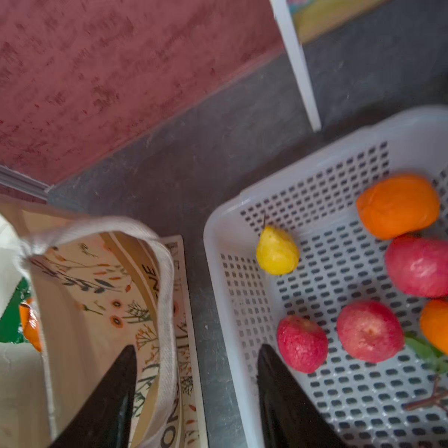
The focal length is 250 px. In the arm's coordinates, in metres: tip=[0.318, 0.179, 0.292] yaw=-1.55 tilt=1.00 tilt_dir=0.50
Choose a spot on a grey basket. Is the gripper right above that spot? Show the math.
Grey basket: at (211, 240)
Spot straight below the gripper: (314, 335)
Offset right in the picture ≈ -0.093 m
Offset up in the picture ≈ 0.103 m
Picture right, in the arm's axes = (cos(yaw), sin(yaw)) = (cos(-1.55), sin(-1.55)) = (0.021, -1.000)
Picture up, in the arm's axes = (-sin(yaw), cos(yaw)) = (1.000, 0.021)
Move = offset right × picture right + offset up × picture up = -0.093 × (0.021, -1.000) + 0.103 × (1.000, 0.021) = (0.101, 0.095) m
Goal = tip + move = (0.318, 0.179) + (0.101, 0.095) = (0.419, 0.274) m
Length of the move = √(0.101² + 0.095²) = 0.139 m
Lined up (within 0.02 m)? 0.139 ≥ 0.02, so no
